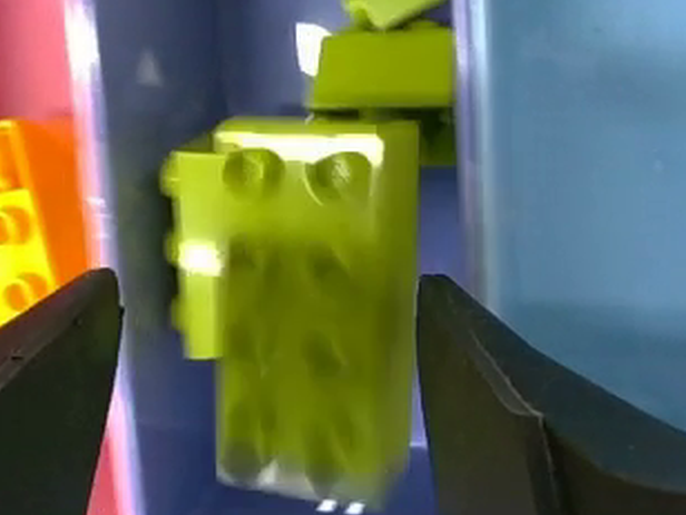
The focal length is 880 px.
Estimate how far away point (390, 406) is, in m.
0.168
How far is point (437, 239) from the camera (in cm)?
22.2
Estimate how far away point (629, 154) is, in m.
0.210
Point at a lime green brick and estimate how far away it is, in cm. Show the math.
Location: (370, 70)
Endpoints: (379, 33), (381, 108)
Size in pixels = √((381 − 379)² + (108 − 33)²) = 75 px
True size ≈ 1.7 cm
Distance = focal length × true size ÷ size in pixels = 880 × 1.7 ÷ 75 = 19.9 cm
